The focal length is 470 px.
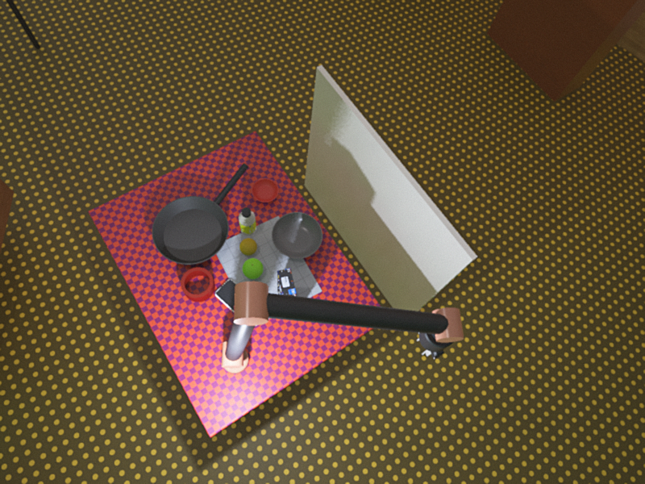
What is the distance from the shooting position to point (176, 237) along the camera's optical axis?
1527 millimetres

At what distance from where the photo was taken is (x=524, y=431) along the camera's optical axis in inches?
79.65

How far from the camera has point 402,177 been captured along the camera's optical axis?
1514 millimetres

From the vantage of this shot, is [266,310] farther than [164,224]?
No

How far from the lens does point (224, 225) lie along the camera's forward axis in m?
1.53

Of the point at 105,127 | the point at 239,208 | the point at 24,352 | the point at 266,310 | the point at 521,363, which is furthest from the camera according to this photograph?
the point at 105,127

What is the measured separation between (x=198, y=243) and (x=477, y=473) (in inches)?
58.06

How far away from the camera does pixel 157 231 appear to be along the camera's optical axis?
150.4 centimetres

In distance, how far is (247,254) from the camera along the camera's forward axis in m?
1.50

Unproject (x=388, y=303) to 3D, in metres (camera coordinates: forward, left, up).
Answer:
(2.193, -0.307, -0.288)

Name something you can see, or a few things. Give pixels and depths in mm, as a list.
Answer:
- pan [193,227]: 1546 mm
- bottle [247,222]: 1468 mm
- bowl [264,189]: 1626 mm

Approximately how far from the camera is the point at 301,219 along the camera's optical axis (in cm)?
157.3

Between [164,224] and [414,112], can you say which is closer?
[164,224]

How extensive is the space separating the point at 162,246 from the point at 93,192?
3.354 ft

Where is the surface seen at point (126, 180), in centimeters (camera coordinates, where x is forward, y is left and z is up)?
(232.2, 97.2, 30.5)

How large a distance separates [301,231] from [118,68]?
172.1 cm

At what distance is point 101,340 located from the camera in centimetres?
201.6

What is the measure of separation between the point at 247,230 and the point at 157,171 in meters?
1.07
